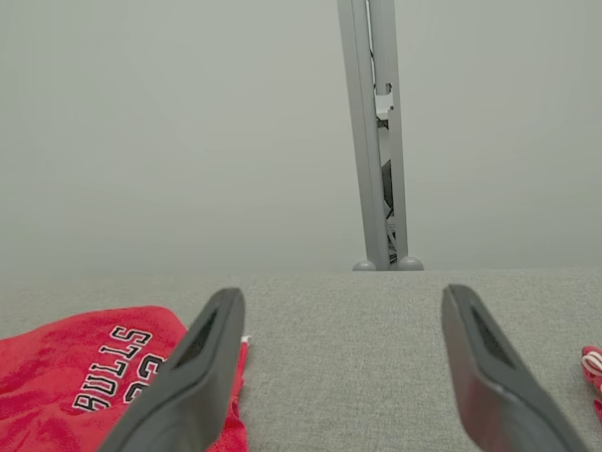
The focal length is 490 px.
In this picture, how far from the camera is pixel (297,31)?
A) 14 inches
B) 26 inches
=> B
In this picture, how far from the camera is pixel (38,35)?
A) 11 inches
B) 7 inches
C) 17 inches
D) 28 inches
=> D
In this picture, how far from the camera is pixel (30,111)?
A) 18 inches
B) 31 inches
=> B
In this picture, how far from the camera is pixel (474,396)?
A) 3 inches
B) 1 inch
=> A
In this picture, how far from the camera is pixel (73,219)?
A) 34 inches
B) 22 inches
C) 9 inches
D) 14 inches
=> A
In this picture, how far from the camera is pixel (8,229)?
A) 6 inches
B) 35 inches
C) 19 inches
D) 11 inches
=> B
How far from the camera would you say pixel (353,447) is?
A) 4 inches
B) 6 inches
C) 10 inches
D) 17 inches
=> C
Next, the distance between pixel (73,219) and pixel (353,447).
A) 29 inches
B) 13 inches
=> A
